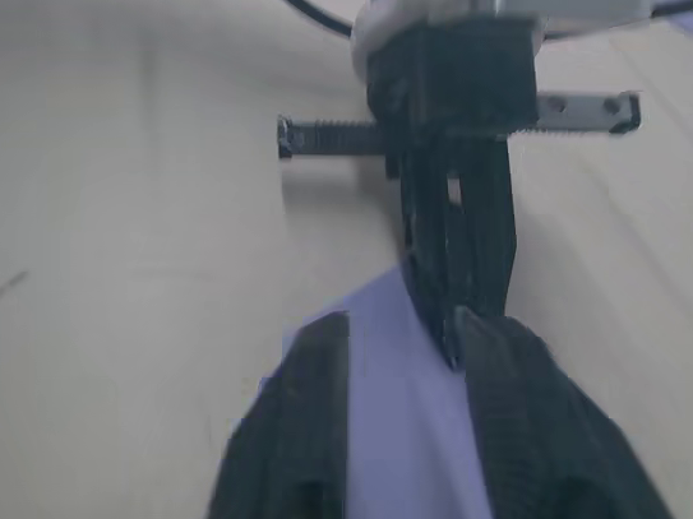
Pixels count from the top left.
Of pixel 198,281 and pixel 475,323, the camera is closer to pixel 475,323.
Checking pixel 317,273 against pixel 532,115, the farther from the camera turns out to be pixel 317,273.
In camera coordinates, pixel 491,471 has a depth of 7.2 centimeters.
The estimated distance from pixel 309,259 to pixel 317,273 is 0.6 centimeters.
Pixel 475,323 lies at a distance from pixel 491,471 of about 2.5 centimeters.
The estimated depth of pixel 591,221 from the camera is 21.9 centimeters.
